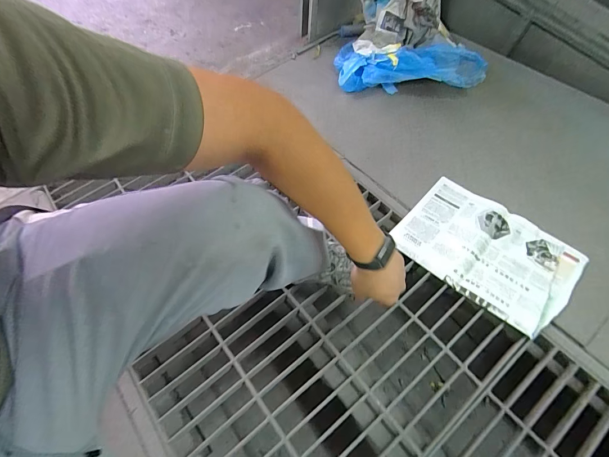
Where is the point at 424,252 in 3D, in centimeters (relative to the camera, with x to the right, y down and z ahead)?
(28.2, 5.8, 75.7)

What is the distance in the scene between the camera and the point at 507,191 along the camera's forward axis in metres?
0.850

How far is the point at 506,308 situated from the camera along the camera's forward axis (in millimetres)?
678

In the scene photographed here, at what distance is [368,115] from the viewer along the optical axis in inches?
40.18

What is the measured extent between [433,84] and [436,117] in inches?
4.63

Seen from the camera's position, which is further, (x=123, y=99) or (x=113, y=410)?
(x=113, y=410)

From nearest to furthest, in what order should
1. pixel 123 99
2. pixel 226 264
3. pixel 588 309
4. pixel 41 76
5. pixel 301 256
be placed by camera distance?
pixel 41 76, pixel 123 99, pixel 226 264, pixel 301 256, pixel 588 309

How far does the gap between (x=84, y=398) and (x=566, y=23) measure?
4.942 feet

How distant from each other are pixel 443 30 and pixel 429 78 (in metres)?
0.165

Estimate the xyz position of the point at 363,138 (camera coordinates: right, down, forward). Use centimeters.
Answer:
(17.7, -27.0, 96.2)

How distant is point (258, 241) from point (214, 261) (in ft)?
0.148

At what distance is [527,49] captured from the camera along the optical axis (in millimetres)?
1140

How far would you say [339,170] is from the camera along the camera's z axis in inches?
13.38

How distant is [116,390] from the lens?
64.2cm

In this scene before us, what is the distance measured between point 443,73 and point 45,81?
1103mm

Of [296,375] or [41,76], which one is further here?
[296,375]

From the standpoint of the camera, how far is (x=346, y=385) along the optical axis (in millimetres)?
640

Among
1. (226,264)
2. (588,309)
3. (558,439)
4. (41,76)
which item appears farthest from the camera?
(588,309)

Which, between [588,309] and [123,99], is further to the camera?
[588,309]

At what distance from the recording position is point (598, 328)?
2.140ft

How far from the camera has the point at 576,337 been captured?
646 mm

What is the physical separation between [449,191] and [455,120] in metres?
0.287

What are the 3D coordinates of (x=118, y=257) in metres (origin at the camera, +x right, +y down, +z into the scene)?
(-0.178, 0.028, 0.308)
